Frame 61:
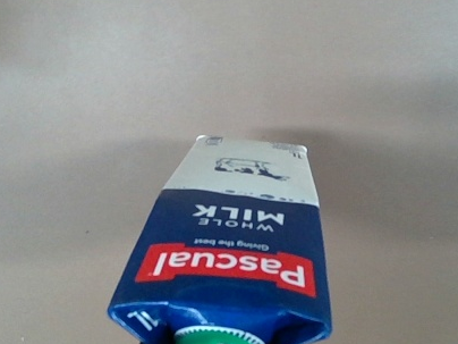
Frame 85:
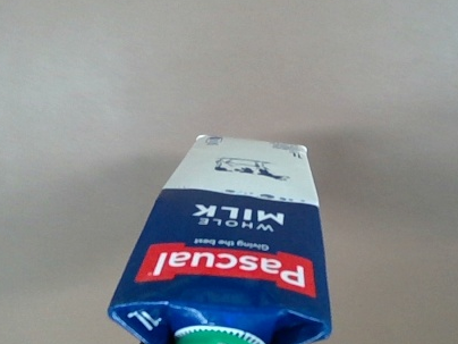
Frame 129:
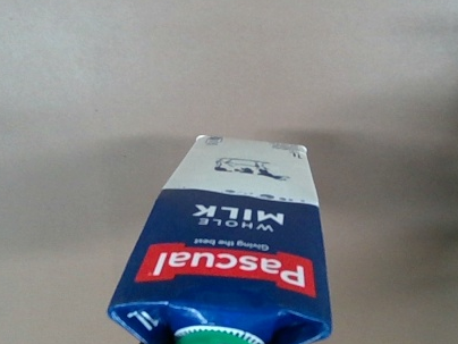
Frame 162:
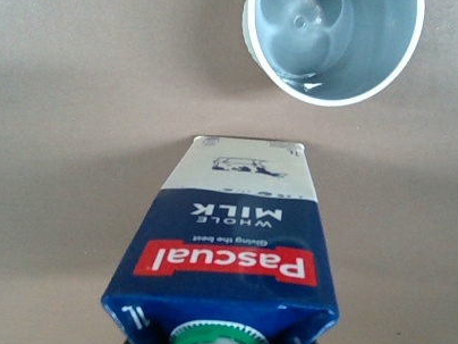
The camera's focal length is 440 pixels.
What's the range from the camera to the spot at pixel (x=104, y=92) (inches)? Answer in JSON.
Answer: {"estimate_in": 11.8}
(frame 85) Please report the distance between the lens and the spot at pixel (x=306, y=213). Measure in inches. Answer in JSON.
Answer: {"estimate_in": 7.1}
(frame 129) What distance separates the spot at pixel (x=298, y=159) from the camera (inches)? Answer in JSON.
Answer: {"estimate_in": 9.9}
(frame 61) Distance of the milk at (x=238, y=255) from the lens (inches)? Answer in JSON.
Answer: {"estimate_in": 5.9}
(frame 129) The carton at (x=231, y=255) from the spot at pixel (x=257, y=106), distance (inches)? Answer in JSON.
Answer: {"estimate_in": 12.1}
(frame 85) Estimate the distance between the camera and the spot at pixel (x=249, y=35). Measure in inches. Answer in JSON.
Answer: {"estimate_in": 17.7}
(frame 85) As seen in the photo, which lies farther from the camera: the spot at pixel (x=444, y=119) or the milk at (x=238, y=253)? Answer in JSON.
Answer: {"estimate": "spot at pixel (x=444, y=119)"}
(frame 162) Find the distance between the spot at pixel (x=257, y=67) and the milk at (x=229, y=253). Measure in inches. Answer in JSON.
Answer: {"estimate_in": 7.2}
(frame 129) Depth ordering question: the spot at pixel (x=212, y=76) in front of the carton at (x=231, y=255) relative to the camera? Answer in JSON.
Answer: {"estimate": false}
